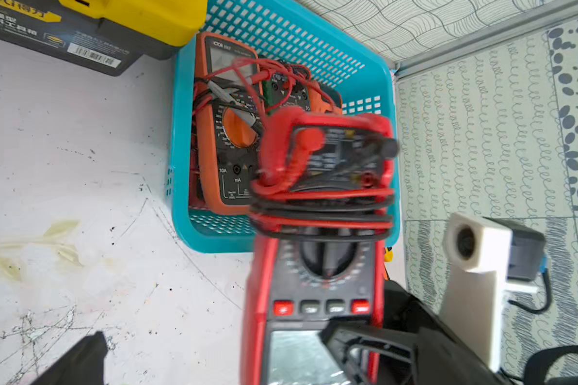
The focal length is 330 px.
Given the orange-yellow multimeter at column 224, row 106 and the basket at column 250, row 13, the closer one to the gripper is the orange-yellow multimeter.
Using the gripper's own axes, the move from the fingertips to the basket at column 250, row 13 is 13 mm left, 67 mm up and 346 mm forward.
